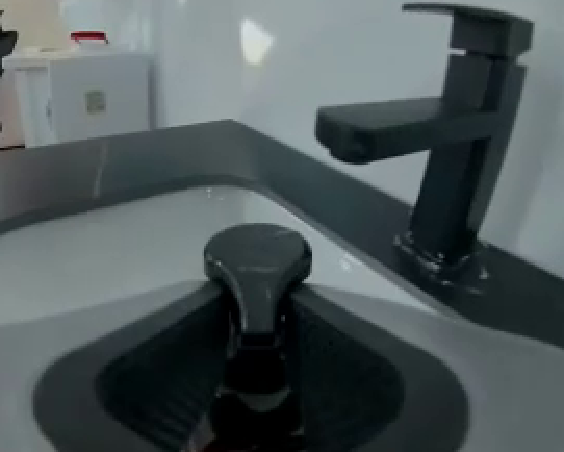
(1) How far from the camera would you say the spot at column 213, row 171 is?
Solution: Close to 35.4 cm.
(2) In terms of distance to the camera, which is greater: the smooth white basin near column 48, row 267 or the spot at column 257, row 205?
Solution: I think the spot at column 257, row 205.
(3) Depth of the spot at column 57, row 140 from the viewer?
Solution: Close to 73.5 cm.
